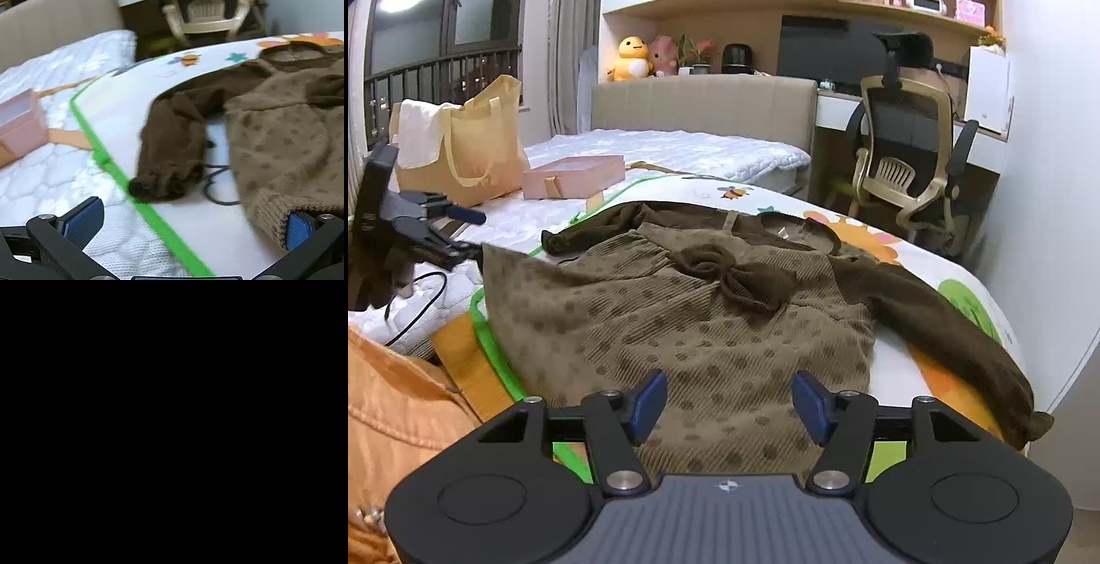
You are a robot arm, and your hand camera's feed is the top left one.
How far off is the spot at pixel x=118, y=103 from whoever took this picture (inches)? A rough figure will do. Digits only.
19
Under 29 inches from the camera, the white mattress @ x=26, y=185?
yes
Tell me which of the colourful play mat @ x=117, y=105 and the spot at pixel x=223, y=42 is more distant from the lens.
spot at pixel x=223, y=42
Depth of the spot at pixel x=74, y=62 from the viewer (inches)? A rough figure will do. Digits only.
36
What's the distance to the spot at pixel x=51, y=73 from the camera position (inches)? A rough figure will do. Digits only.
35
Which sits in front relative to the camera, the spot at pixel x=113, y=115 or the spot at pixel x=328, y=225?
spot at pixel x=328, y=225
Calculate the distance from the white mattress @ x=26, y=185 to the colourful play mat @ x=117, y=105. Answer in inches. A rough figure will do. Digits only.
8
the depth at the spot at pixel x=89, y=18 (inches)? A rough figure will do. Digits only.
50
